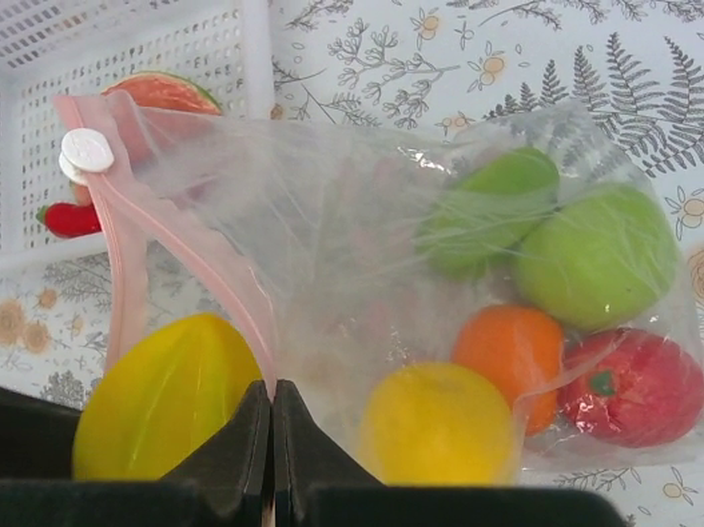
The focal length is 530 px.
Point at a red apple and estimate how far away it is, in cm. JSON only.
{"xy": [632, 387], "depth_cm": 27.7}
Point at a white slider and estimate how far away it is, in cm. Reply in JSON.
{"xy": [87, 150], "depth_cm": 15.2}
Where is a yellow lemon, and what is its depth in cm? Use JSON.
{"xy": [438, 424], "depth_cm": 26.1}
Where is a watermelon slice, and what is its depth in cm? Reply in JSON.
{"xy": [160, 91], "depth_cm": 40.8}
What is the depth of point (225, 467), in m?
0.086
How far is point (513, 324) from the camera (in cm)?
30.2
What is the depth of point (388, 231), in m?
0.371
